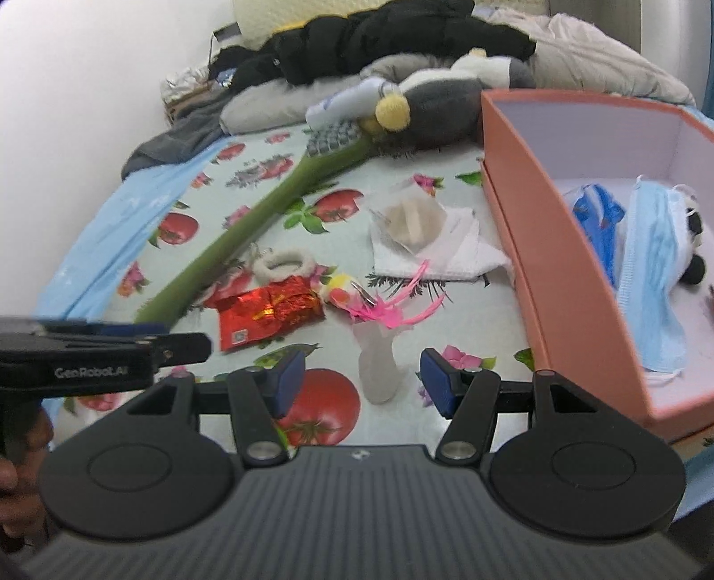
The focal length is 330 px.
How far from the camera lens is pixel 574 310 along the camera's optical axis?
146 millimetres

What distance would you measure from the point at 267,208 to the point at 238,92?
29.08 inches

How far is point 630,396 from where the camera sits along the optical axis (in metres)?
0.086

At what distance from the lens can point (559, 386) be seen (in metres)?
0.075

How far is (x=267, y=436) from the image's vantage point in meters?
0.060

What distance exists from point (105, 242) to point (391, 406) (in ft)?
2.079

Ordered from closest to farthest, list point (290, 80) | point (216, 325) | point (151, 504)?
point (151, 504)
point (216, 325)
point (290, 80)

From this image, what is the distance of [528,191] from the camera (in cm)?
20.8

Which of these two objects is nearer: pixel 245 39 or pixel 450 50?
pixel 450 50

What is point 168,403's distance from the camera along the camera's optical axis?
73 mm

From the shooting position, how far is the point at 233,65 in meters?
1.480

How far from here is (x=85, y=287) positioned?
41.6 centimetres

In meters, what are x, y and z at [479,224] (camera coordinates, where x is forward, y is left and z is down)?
(0.337, -0.124, -0.054)

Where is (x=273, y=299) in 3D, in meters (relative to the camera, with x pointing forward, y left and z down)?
(0.297, 0.083, 0.023)

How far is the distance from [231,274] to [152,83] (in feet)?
5.828

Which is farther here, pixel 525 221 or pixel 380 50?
pixel 380 50

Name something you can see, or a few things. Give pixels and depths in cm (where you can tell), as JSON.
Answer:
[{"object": "orange box", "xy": [536, 250], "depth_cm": 20.6}, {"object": "panda plush", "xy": [695, 235]}, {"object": "yellow ball", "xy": [392, 112], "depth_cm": 39.2}, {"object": "pink feather toy", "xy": [379, 308], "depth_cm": 28.6}, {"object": "white cloth", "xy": [451, 254], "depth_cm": 30.1}, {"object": "fluffy white ring", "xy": [281, 263]}]

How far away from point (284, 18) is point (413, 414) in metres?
2.040
